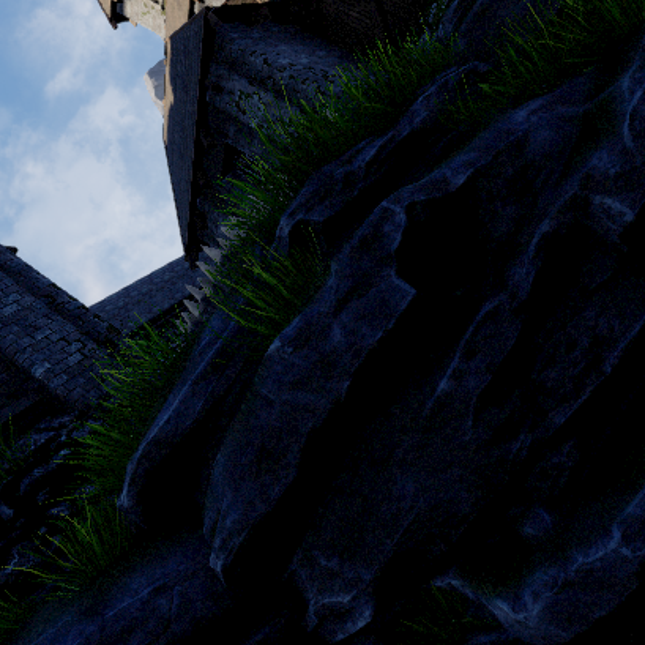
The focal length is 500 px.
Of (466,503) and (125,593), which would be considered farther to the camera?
(125,593)

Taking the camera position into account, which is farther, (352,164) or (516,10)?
(516,10)

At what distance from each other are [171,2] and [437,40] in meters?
18.0

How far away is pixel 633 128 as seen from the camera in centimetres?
333

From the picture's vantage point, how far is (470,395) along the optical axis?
3340 millimetres

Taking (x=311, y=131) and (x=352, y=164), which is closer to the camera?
(x=352, y=164)

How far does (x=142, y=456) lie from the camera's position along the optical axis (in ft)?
13.9

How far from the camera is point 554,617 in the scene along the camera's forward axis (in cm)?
317

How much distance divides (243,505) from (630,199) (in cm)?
337

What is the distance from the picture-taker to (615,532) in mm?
3045

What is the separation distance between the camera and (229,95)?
488 inches

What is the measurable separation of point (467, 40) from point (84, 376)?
277 inches

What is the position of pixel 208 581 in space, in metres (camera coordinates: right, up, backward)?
(-0.87, -2.01, -3.96)

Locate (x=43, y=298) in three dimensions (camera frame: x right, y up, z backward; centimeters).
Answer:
(-488, 41, -908)

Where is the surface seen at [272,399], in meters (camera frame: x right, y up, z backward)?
(-0.34, -0.53, -3.47)

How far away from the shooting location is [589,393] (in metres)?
3.44

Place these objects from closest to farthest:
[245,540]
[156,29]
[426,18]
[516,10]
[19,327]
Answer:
[245,540] < [516,10] < [19,327] < [426,18] < [156,29]

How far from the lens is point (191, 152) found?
1392 centimetres

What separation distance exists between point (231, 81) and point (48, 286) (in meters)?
6.48

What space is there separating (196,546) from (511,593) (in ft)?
7.97

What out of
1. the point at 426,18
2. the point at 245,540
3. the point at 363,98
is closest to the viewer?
the point at 245,540

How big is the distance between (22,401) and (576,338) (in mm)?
7370

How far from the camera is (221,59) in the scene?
12.2m
